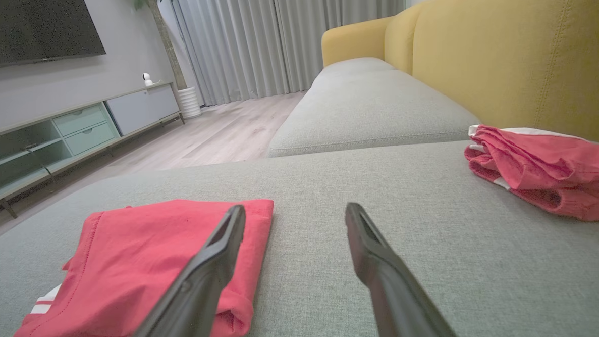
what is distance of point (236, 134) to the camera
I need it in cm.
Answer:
Approximately 219cm
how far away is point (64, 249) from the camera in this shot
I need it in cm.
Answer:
Approximately 31cm
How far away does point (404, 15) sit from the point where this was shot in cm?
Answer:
Approximately 166cm
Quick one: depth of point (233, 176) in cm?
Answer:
Approximately 42cm
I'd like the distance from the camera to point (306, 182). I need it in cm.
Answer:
Approximately 35cm
